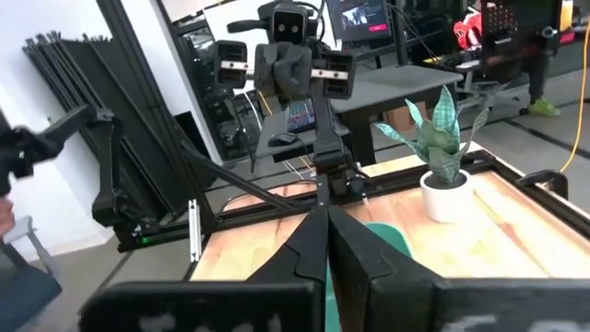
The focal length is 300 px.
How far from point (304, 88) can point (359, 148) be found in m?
0.76

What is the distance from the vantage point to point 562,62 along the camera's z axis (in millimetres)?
3251

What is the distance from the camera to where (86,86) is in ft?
7.98

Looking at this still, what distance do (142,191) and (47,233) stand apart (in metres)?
0.90

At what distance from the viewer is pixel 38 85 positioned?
2.46 metres

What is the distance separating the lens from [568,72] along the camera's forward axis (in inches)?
129.50

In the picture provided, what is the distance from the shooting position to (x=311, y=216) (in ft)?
0.31

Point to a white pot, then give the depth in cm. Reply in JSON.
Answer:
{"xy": [450, 199], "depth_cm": 56.7}

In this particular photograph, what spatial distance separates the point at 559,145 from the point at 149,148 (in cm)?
352.1

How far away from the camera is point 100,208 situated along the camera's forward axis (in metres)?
0.77

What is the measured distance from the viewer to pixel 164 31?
3.22 meters

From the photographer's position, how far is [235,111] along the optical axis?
141.07 inches

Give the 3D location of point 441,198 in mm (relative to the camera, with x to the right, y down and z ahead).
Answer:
(272, 62, 573)

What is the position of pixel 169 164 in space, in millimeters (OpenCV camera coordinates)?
(-1352, -20, 3061)

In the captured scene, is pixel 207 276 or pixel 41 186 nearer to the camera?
pixel 207 276

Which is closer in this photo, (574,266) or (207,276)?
(574,266)

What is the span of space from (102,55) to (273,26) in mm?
2958

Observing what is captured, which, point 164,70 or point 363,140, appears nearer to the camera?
point 363,140
